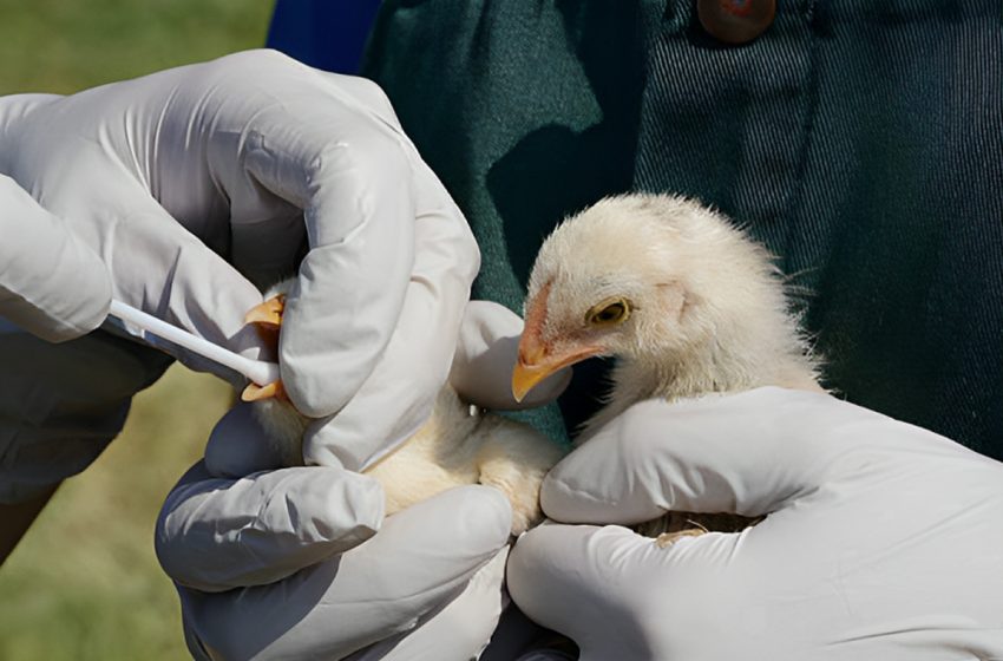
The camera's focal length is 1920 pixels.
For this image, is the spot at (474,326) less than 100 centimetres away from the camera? yes
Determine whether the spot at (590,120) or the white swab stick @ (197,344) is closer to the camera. the white swab stick @ (197,344)
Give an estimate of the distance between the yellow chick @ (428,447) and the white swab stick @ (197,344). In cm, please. 5.6 centimetres
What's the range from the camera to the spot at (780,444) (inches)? 14.5 inches
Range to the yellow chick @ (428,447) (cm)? 39.8 centimetres
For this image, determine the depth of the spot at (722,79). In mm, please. 400 millimetres
